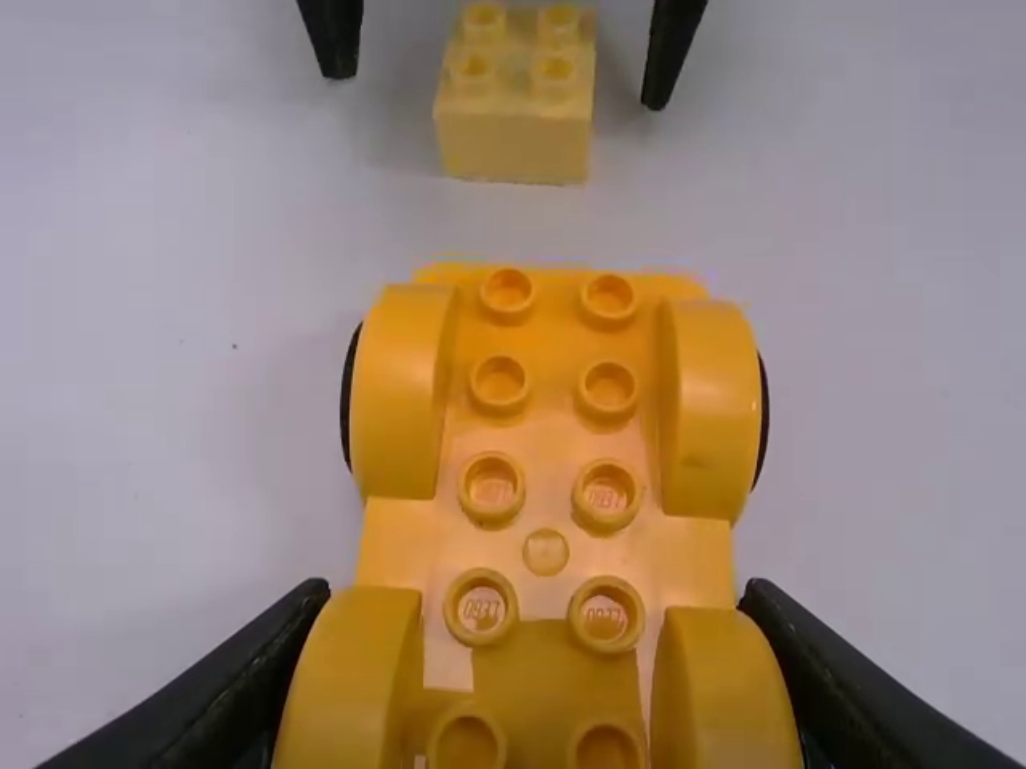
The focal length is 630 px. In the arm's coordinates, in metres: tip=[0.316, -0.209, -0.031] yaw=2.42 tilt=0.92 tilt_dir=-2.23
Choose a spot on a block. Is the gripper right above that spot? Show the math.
Block: pixel (513, 136)
Going straight down, the gripper lands at: (530, 617)
Offset right in the picture ≈ -0.002 m
Offset up in the picture ≈ 0.092 m
Picture right, in the arm's axes = (cos(yaw), sin(yaw)) = (cos(2.42), sin(2.42)) = (-0.751, 0.661)
Picture up, in the arm's axes = (-sin(yaw), cos(yaw)) = (-0.661, -0.751)
Move = offset right × picture right + offset up × picture up = -0.002 × (-0.751, 0.661) + 0.092 × (-0.661, -0.751) = (-0.059, -0.070) m
New position = tip + move = (0.316, -0.209) + (-0.059, -0.070) = (0.257, -0.279) m
Distance to move = √((-0.059)² + (-0.070)²) = 0.092 m
Lined up (within 0.02 m)? 0.092 ≥ 0.02, so no
